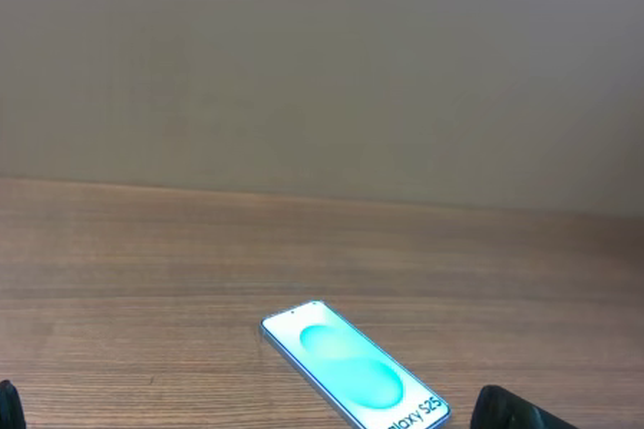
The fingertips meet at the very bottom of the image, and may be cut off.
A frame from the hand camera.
From the tips of the fingers, how far forward along the approach axis is the phone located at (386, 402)?
174 millimeters
How far should you strafe to line up with the phone?
93 millimeters to the right
